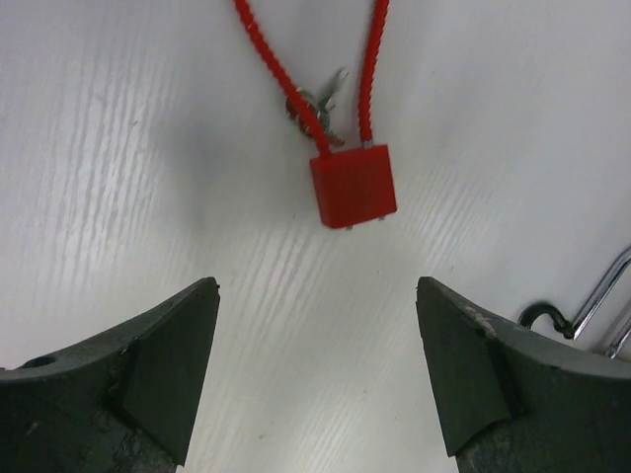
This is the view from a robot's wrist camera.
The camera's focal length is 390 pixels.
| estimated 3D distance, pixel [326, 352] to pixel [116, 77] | 165 mm |
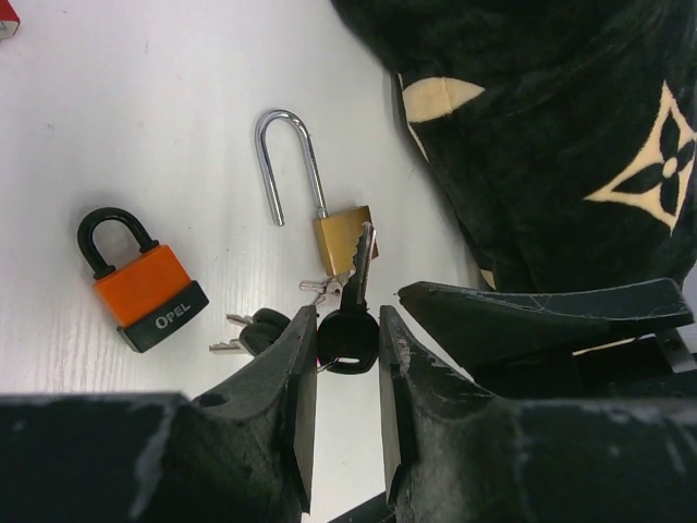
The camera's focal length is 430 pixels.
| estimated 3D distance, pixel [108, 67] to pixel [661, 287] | 288 mm |
